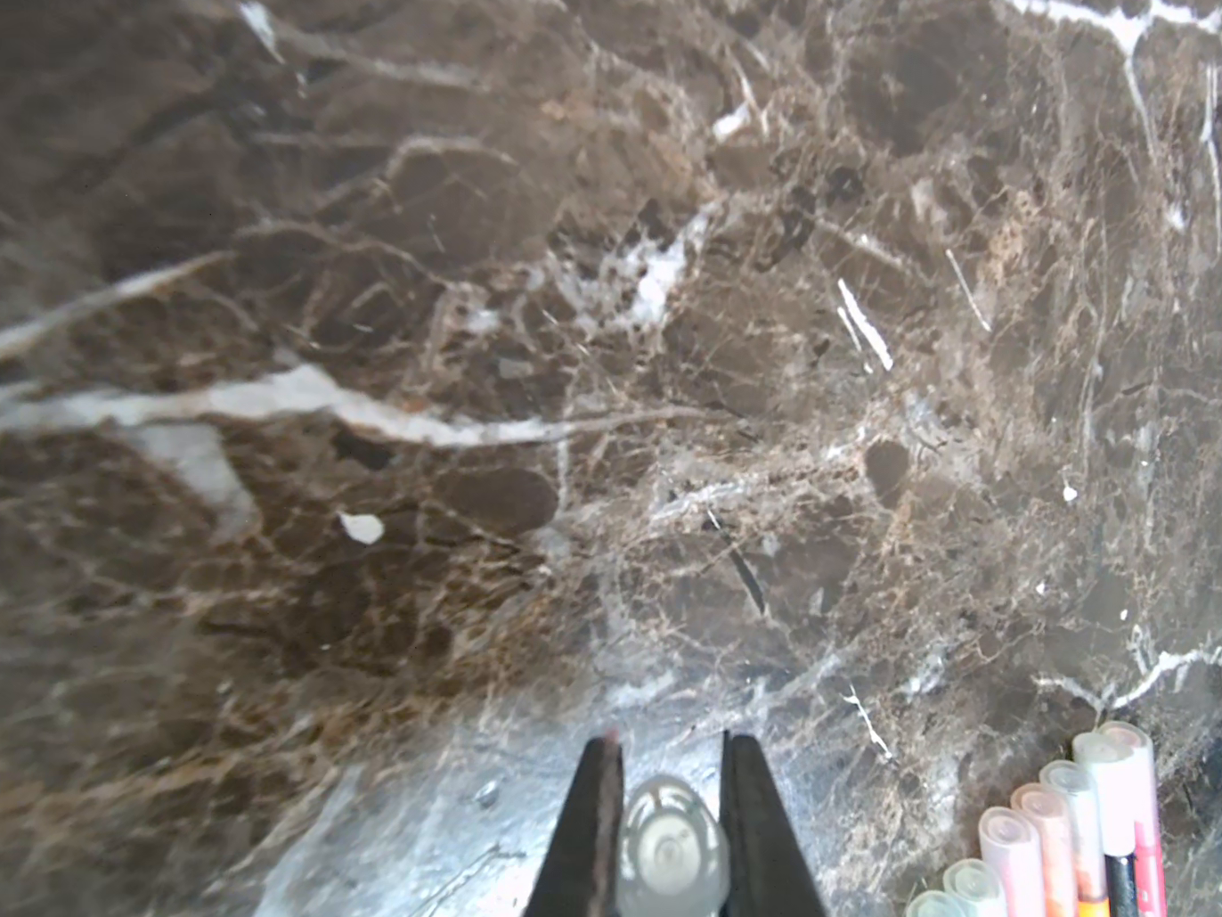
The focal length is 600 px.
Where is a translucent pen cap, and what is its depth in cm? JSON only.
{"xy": [672, 857], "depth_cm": 6.8}
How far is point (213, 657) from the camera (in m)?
0.09
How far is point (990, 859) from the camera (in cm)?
17.2
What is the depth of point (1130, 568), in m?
0.22
